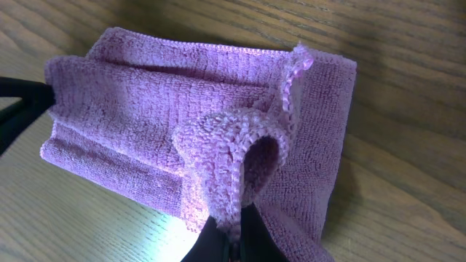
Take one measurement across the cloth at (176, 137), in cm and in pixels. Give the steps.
Physical size ≈ 20.8 cm
Edge pixels: (53, 122), (339, 158)
Apparent size = √((339 - 53)² + (158 - 122)²) = 288 px
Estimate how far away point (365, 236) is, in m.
0.142
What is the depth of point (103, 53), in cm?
16.9
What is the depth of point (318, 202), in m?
0.140
